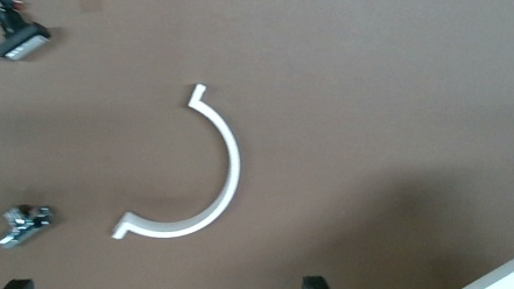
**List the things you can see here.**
White curved piece, dark and shiny parts at the edges, white edge in the corner, brown surface

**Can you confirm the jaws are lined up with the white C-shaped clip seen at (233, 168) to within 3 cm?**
No

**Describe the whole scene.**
The view shows a mostly empty, plain brown surface with a thin white curved piece lying on it. Dark and shiny parts poke in along the left side, and a small dark part shows at the bottom edge. A soft shadow falls at the lower right, next to a white edge in the corner.

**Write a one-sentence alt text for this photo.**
A curved white piece lies on a plain brown surface, with a few dark and shiny parts at the edges of the view.

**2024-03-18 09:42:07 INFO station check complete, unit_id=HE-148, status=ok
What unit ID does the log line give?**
HE-148

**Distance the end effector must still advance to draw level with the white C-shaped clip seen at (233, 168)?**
About 33.8 cm

